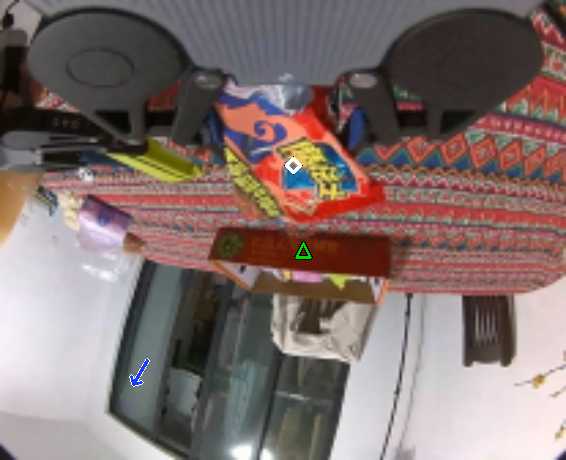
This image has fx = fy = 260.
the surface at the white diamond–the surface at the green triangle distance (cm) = 31.1
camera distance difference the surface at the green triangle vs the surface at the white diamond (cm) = 30.1
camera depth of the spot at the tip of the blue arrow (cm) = 202.7
